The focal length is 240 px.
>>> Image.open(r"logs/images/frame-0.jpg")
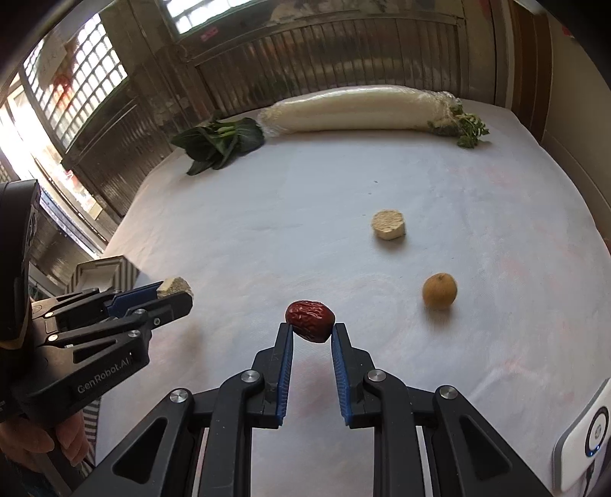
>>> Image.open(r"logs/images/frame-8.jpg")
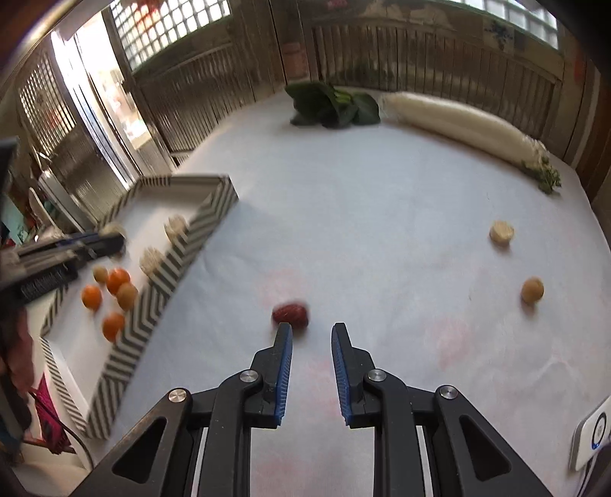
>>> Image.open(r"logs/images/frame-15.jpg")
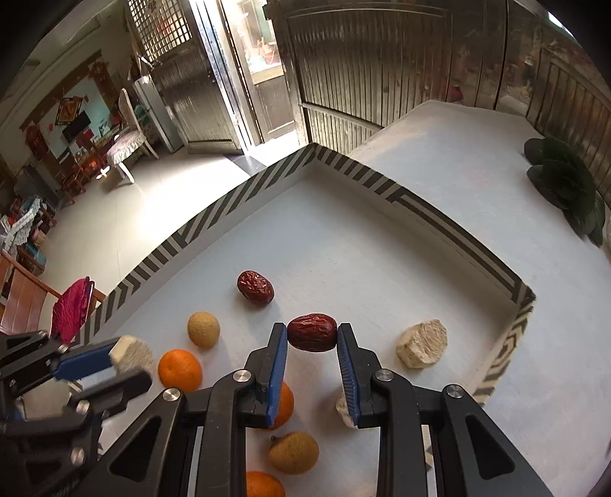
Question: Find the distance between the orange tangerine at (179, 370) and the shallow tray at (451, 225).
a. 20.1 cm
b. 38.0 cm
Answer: a. 20.1 cm

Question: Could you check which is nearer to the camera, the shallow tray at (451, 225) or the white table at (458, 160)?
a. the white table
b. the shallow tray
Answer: b. the shallow tray

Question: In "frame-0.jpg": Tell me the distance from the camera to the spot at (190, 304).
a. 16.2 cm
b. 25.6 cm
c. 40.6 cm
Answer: a. 16.2 cm

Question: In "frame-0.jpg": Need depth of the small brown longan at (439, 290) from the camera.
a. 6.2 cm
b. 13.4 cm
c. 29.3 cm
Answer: b. 13.4 cm

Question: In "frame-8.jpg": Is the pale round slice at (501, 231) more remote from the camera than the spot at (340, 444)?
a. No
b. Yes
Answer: b. Yes

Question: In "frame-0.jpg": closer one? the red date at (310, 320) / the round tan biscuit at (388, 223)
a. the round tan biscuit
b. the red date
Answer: b. the red date

